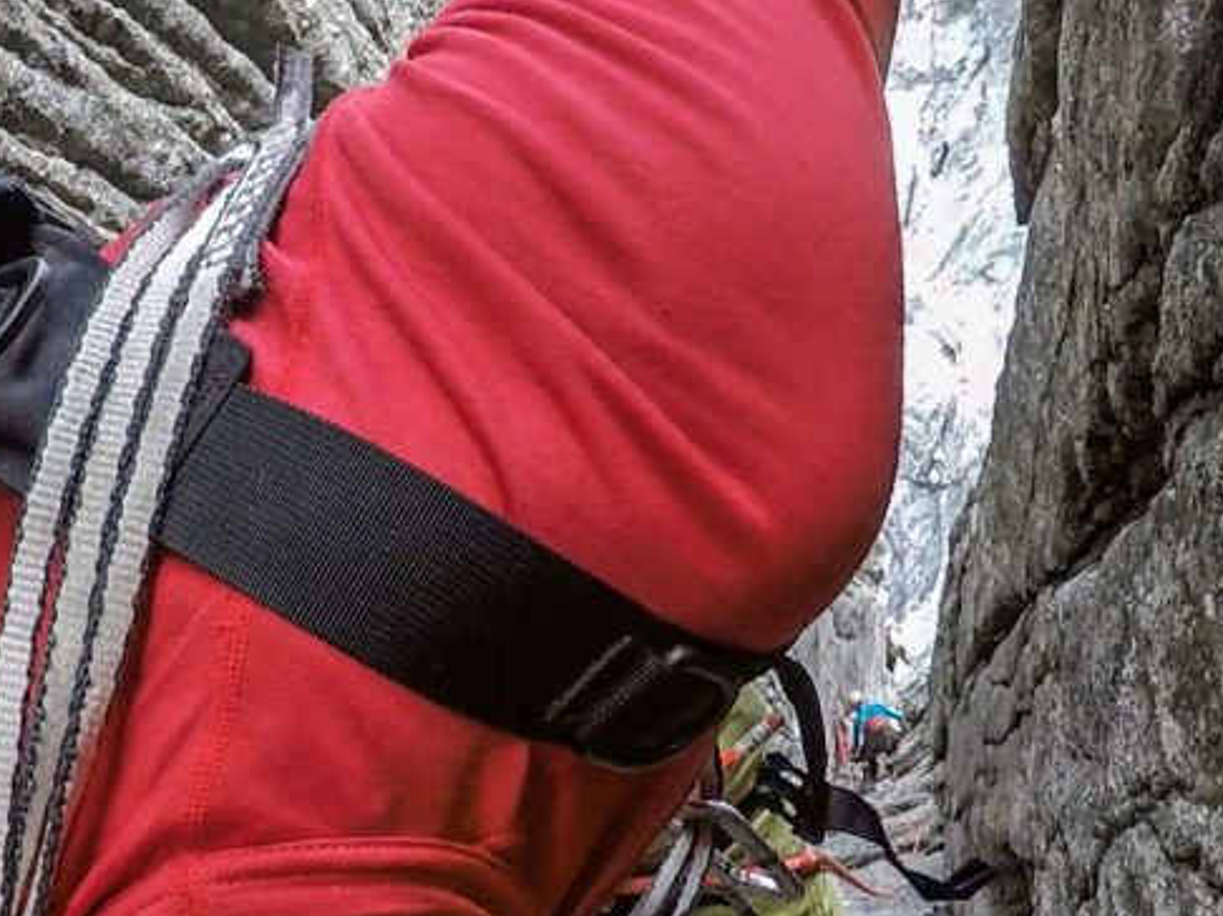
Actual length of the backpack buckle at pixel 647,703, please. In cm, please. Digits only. 6.6
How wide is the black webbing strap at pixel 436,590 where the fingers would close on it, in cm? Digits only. 5.4
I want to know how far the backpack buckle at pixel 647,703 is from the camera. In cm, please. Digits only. 49.9
